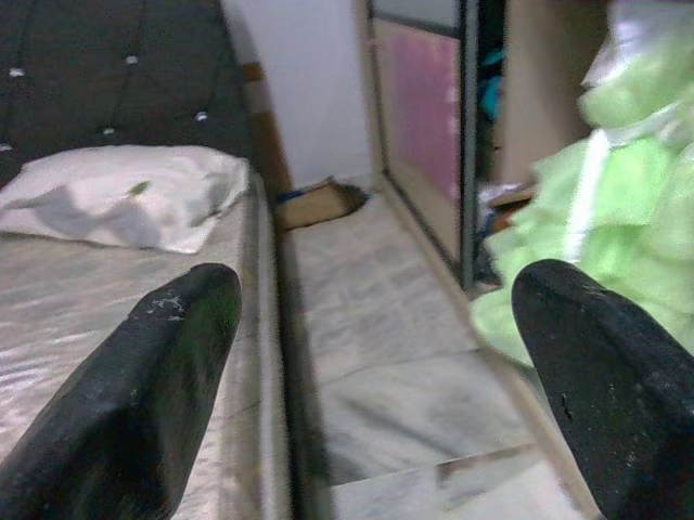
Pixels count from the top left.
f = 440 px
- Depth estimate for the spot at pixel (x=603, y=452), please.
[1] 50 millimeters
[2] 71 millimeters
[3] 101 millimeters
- 2
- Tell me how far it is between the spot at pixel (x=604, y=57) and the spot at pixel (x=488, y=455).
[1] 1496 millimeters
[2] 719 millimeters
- 2
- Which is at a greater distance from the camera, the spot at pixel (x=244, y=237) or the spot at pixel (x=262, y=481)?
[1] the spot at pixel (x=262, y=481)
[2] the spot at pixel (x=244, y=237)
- 2
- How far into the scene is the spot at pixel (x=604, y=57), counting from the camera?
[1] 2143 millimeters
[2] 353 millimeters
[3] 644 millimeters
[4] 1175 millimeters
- 3
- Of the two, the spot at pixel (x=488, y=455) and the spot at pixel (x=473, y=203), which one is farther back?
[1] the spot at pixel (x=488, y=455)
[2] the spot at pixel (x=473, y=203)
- 2
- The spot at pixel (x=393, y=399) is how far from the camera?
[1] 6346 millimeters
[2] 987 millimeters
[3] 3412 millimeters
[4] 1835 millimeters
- 2
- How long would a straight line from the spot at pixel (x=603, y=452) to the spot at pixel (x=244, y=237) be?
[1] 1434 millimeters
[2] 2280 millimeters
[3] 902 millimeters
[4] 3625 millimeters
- 3
